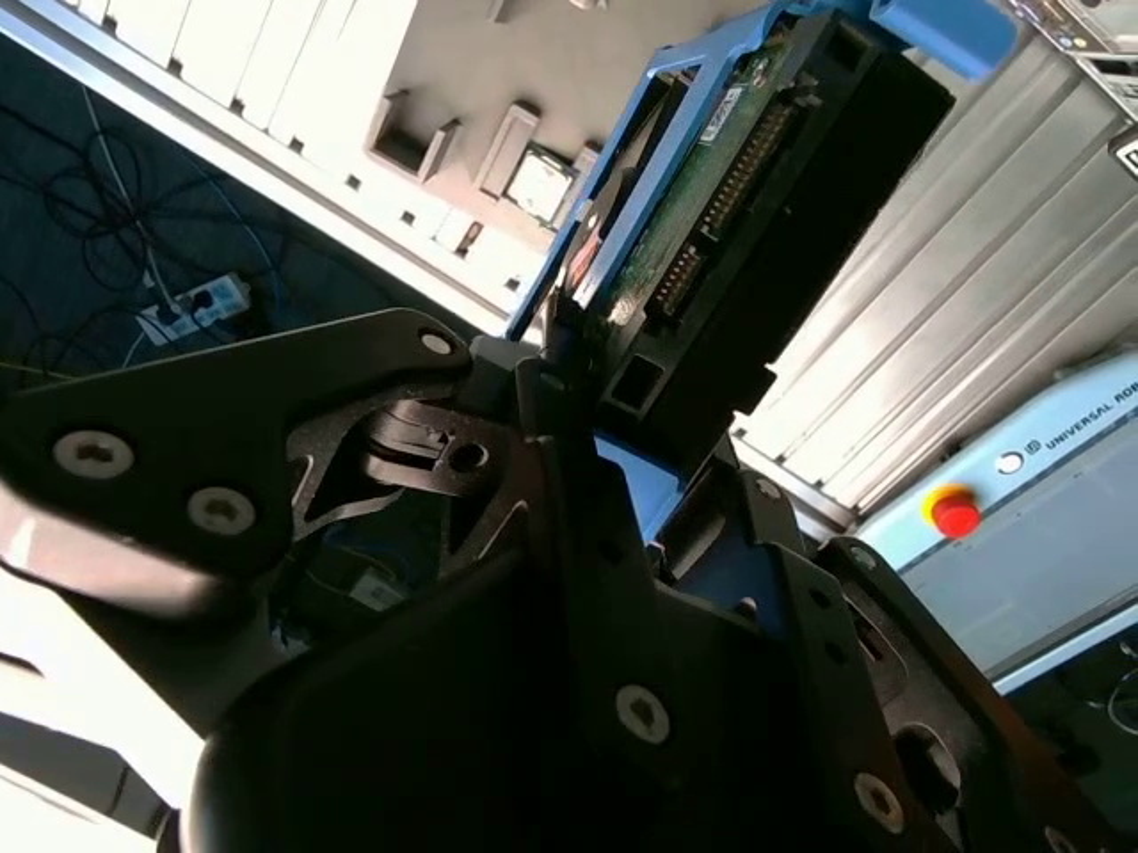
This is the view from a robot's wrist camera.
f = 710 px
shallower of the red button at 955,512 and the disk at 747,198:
The disk
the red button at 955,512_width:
3 centimeters
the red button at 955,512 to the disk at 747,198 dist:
45 centimeters
